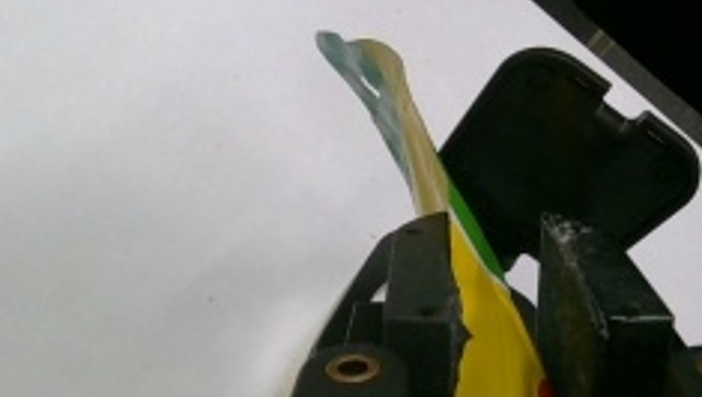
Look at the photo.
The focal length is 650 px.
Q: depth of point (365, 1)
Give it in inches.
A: It's roughly 16.0 inches from the lens.
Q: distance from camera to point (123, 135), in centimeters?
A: Looks like 31.6 centimeters.
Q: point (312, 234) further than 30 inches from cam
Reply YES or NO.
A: NO
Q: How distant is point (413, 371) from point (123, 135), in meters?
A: Just about 0.268 meters.
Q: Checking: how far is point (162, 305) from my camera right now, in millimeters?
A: I'd estimate 282 millimeters.
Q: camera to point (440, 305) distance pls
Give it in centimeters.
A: Depth: 8.0 centimeters.
